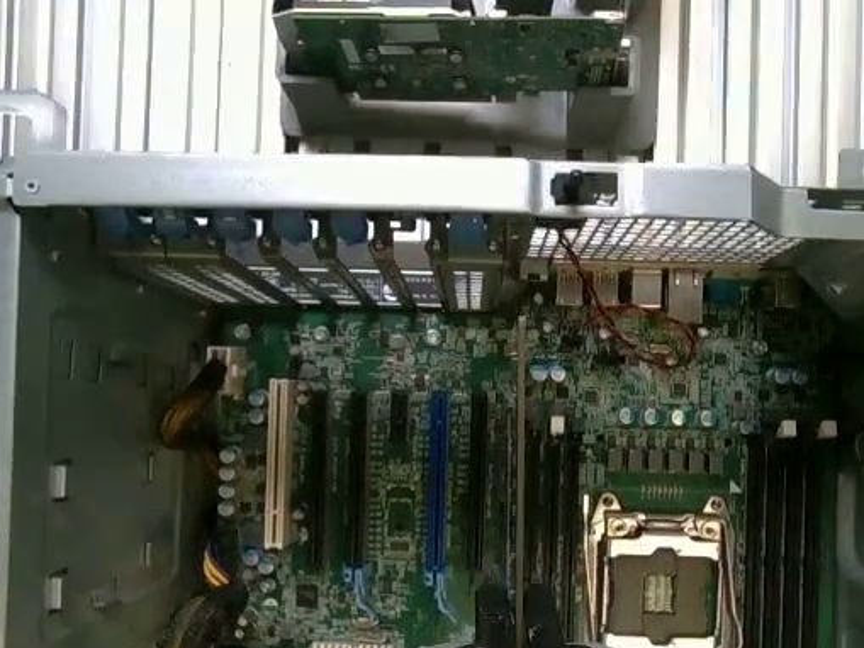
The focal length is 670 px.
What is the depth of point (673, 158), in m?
0.370
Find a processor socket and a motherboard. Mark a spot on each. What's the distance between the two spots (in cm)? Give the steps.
Processor socket: pixel (659, 560), depth ≈ 34.2 cm
Motherboard: pixel (384, 491), depth ≈ 34.8 cm
Gap across the image ≈ 14.6 cm
Depth gap = 34.8 - 34.2 = 0.6 cm
Straight-line distance = √(gap across the image² + depth gap²) = √(14.6² + 0.6²) = 14.6 cm
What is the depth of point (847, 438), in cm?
33.7
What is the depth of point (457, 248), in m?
0.239
